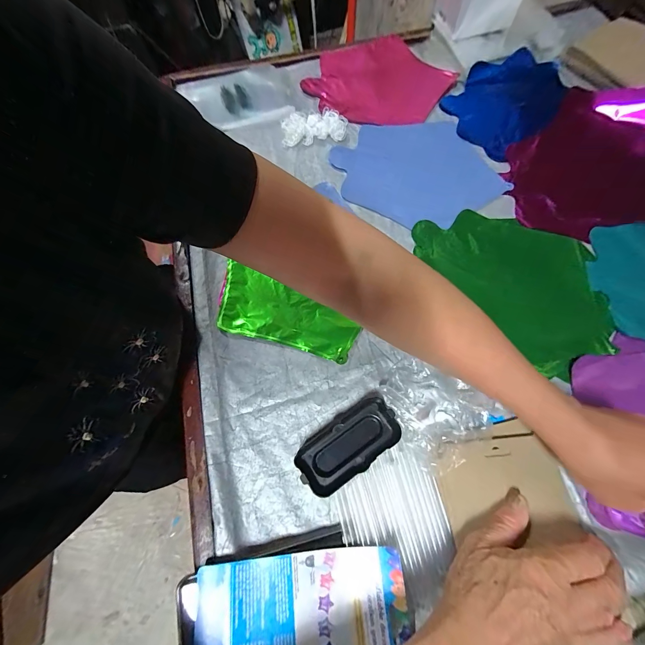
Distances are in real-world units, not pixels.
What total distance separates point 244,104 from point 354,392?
21.36 inches

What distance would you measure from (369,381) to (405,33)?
2.215ft

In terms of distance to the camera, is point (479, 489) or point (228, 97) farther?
point (228, 97)

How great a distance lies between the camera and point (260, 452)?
0.319 m

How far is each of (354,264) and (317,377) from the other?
6.64 inches

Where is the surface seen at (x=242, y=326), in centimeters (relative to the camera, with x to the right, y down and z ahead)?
(-10.0, 0.6, 36.7)

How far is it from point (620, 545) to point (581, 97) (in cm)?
65.2

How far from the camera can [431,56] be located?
0.536m

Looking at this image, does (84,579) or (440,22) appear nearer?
(440,22)

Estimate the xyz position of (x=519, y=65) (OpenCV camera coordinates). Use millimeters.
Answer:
(345, -450, 510)

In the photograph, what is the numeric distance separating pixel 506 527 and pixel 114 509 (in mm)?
1125

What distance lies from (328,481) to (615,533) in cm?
28.3

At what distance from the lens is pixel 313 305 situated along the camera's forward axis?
1.251ft

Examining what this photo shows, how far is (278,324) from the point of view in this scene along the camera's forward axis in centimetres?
37.2

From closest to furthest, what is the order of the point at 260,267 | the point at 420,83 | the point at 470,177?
1. the point at 260,267
2. the point at 470,177
3. the point at 420,83

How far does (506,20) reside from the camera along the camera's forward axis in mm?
510

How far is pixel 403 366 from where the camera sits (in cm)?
35.0

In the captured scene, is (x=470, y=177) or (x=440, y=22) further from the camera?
(x=440, y=22)

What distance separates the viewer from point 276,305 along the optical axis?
0.383 metres

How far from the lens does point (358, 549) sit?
271 millimetres

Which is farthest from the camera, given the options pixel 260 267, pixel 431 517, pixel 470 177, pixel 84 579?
pixel 84 579

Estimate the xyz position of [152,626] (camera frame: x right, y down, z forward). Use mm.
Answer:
(-471, 840, 806)

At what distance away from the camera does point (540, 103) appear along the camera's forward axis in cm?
49.9
